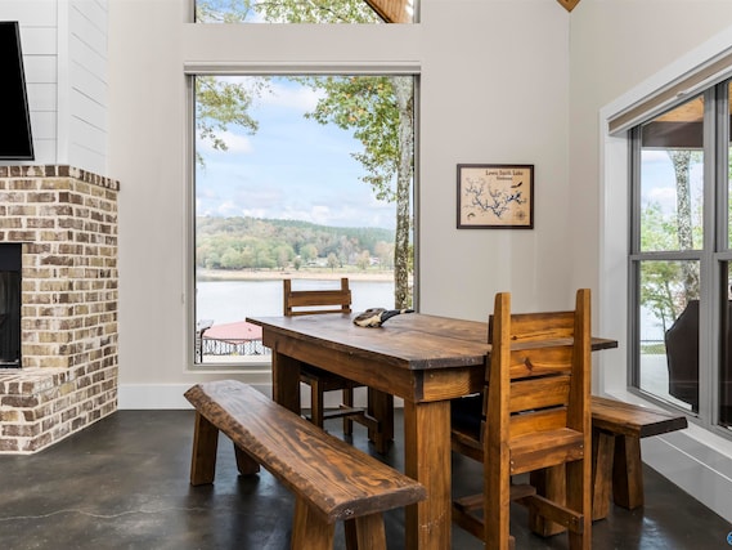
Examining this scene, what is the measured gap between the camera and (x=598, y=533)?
214 cm

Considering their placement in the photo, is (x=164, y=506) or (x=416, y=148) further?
(x=416, y=148)

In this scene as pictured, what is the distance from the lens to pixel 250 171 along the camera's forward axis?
4.22 m

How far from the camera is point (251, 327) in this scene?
423 cm

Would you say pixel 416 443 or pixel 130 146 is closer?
pixel 416 443

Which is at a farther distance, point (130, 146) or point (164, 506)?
point (130, 146)

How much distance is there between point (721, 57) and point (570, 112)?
1710 millimetres

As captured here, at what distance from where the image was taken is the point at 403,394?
1792 mm

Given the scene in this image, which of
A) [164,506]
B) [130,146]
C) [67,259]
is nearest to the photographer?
[164,506]

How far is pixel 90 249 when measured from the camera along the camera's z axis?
11.8ft

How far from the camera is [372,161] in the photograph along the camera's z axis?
4234mm

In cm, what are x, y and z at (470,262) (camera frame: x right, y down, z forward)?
(79, -10, 406)

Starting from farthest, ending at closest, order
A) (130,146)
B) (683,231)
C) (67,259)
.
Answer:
(130,146) > (67,259) > (683,231)

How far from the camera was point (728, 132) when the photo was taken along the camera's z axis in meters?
2.46

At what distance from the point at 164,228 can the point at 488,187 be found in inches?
97.0

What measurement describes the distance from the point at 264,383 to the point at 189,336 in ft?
2.24

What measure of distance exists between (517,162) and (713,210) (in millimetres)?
1680

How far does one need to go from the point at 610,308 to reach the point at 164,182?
3.26 meters

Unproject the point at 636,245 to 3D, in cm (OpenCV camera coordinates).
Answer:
(169, -18, 333)

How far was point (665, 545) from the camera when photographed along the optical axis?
204cm

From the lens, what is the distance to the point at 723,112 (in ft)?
8.18

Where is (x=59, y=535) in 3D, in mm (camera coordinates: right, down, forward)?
(-1223, 1038, 2131)

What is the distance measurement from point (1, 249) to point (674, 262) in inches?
157
